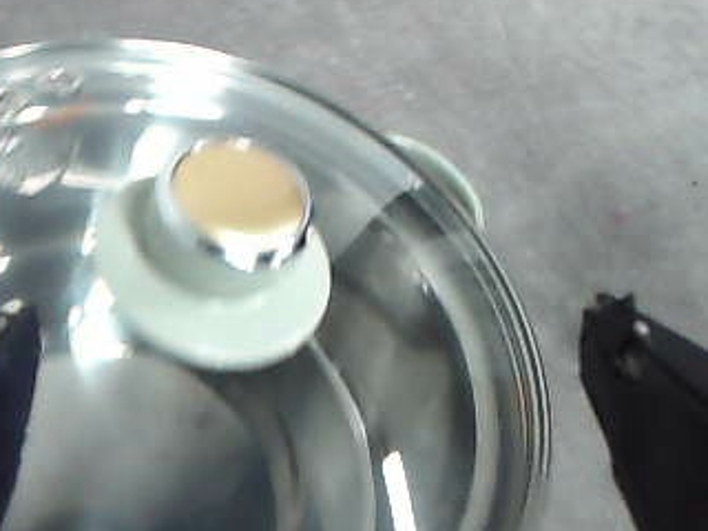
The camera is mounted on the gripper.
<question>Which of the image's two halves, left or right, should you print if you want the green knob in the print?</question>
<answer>Left.</answer>
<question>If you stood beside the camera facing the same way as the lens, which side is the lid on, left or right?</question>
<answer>Left.</answer>
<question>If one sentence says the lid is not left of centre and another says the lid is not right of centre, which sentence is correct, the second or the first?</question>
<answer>The second.</answer>
